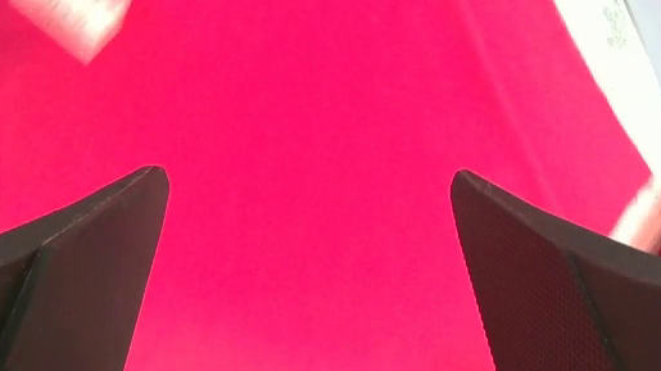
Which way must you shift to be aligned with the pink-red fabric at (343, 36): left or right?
right

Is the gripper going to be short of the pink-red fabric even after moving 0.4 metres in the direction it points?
No

